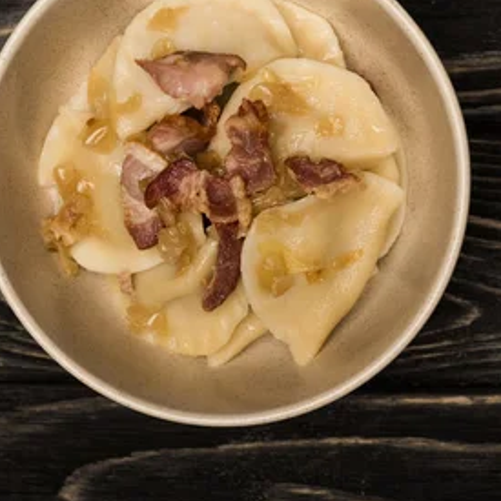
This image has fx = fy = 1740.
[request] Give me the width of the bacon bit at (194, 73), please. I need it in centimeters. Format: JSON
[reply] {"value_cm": 2.1}
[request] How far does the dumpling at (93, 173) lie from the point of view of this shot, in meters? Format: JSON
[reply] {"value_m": 0.667}
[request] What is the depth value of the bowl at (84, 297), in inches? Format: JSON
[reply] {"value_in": 26.6}
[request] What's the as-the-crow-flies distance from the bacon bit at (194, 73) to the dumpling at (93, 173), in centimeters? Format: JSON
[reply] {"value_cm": 5.6}
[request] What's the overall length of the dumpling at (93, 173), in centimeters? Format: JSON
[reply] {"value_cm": 8.2}
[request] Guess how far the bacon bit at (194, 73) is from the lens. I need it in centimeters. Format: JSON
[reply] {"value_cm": 65.6}
